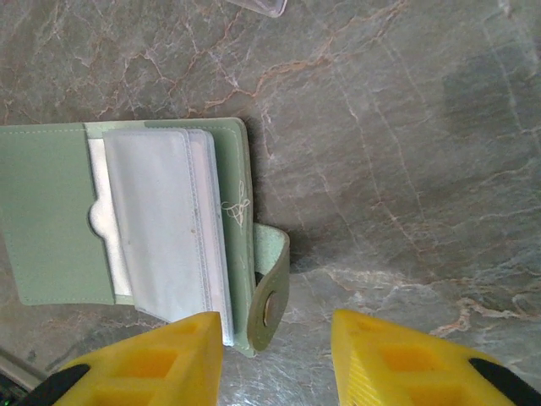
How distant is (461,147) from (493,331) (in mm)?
56

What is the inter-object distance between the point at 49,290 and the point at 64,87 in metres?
0.12

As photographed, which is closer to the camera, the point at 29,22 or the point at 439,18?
the point at 439,18

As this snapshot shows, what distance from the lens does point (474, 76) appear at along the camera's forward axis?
8.5 cm

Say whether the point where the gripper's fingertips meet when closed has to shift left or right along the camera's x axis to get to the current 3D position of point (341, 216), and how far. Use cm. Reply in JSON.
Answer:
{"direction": "right", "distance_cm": 2.3}

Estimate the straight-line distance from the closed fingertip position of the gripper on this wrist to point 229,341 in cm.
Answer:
6.2

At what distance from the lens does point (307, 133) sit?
11.4cm

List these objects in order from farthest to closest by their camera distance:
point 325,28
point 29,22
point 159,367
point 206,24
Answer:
point 29,22
point 206,24
point 325,28
point 159,367

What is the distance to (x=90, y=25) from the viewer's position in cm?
15.9

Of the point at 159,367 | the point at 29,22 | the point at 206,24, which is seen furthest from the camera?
the point at 29,22

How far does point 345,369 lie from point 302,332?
0.06m

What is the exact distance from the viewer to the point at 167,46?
137 millimetres

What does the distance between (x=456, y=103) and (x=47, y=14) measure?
20.4 cm

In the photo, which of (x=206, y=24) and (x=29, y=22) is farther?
(x=29, y=22)

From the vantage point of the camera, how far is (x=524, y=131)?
82 mm

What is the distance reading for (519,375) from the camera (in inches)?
3.83

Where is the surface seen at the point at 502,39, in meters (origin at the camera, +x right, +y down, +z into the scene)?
(0.056, -0.039, 0.080)

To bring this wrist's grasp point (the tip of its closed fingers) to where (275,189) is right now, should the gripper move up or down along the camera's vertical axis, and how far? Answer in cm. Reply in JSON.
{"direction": "up", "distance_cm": 3.9}

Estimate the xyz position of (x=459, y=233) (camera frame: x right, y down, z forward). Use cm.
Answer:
(5.4, 1.0, 9.6)

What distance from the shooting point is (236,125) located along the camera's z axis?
4.74 inches

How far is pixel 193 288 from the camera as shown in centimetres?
14.5

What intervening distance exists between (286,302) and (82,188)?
118 mm

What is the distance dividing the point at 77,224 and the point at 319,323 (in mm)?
134

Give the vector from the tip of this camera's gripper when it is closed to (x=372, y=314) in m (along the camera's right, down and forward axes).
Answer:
(0.035, 0.006, 0.024)

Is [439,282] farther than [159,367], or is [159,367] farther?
[439,282]

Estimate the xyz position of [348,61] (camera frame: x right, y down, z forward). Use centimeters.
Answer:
(2.3, -4.2, 10.0)

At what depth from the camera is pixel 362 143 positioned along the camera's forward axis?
0.343 ft
